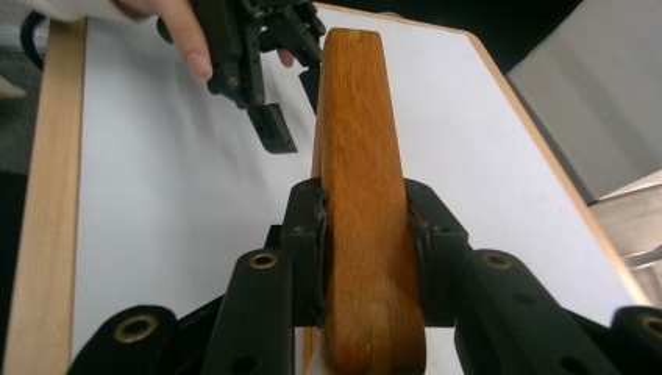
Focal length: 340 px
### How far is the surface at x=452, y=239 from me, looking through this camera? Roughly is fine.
Roughly 8 centimeters from the viewpoint.

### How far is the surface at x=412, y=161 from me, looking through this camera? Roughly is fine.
Roughly 35 centimeters from the viewpoint.

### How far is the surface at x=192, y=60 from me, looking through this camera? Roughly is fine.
Roughly 20 centimeters from the viewpoint.

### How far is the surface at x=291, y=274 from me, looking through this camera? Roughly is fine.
Roughly 7 centimeters from the viewpoint.

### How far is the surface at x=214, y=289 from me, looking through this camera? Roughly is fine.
Roughly 22 centimeters from the viewpoint.

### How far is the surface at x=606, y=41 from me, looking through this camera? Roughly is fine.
Roughly 144 centimeters from the viewpoint.

